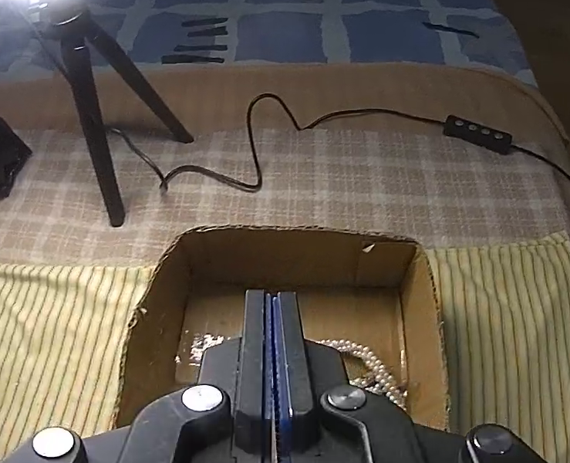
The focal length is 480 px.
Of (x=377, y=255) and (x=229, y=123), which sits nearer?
(x=377, y=255)

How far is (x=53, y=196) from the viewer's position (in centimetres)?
41.7

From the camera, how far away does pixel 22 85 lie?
0.52m

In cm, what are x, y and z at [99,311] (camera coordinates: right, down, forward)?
(-14.2, 6.4, 34.4)

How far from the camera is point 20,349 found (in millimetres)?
326

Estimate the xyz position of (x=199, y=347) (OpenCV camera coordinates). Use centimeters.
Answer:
(-5.9, 8.2, 32.4)

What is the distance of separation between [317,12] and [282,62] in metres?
0.14

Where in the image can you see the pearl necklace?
(372, 354)

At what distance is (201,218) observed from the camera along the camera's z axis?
0.40 m

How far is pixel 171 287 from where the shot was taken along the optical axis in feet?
1.04

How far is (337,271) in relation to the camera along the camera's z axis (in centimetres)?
33.4

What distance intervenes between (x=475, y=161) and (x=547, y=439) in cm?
26.0

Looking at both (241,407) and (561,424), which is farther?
(561,424)

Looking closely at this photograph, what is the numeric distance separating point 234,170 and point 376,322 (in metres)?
0.19

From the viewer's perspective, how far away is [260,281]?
0.35m

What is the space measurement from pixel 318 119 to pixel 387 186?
105 millimetres

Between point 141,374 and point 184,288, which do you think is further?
point 184,288

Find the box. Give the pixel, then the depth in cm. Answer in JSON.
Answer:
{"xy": [295, 239], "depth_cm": 31.3}

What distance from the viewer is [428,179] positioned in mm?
414
